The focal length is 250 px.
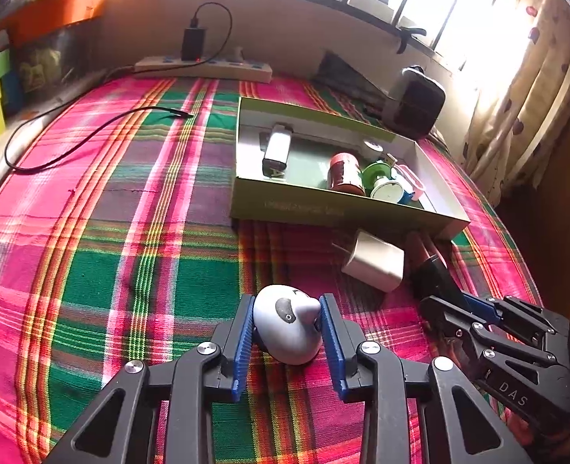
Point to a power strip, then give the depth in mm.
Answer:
(206, 68), 346 mm

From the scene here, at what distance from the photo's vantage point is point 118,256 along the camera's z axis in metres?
0.13

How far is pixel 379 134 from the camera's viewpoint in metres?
0.28

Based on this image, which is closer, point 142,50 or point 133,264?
point 133,264

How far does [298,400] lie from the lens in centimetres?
10.4

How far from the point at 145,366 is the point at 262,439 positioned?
0.07m

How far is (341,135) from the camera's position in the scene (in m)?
0.28

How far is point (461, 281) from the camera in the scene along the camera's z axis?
197 mm

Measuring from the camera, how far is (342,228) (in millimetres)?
187

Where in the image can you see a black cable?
(87,142)

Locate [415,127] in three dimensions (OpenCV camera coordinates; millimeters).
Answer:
(253, -204, 400)

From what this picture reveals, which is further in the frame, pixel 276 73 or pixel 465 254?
pixel 276 73

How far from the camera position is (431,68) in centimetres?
47.0

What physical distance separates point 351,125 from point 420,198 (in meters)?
0.12

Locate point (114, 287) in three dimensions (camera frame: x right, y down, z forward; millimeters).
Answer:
(-98, 31, 114)

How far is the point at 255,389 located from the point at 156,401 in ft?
0.18

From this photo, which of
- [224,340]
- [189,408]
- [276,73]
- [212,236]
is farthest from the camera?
[276,73]

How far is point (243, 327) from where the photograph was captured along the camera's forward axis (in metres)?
0.09

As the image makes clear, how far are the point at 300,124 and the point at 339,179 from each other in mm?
117
